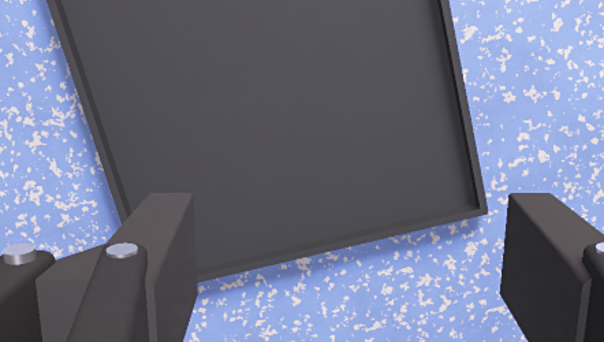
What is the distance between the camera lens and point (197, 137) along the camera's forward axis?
41.0 cm

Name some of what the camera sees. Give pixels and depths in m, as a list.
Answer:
- tray (257, 40): 0.395 m

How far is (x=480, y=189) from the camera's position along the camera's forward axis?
16.03 inches

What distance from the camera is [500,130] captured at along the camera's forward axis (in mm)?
412

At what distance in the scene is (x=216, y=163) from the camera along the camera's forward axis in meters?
0.41

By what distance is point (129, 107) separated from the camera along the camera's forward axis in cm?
40.5

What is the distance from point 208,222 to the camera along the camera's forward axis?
423 millimetres
